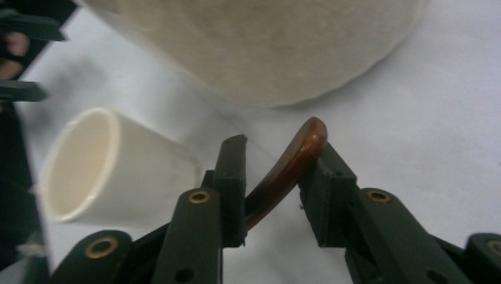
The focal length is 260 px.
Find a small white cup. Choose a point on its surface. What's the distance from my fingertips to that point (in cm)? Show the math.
Where the fingertips would meet: pixel (270, 161), depth ≈ 11.2 cm
Small white cup: pixel (118, 173), depth ≈ 12.1 cm
Forward = object depth - fingertip depth = 12.1 - 11.2 = 0.9 cm
Right of the fingertips ≈ -7.1 cm
Down from the fingertips ≈ 0.6 cm
Total distance = sqrt(forward^2 + right^2 + down^2) = sqrt(0.9^2 + (-7.1)^2 + 0.6^2) = 7.2 cm
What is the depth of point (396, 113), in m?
0.131
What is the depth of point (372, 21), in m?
0.098
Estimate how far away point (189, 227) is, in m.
0.061
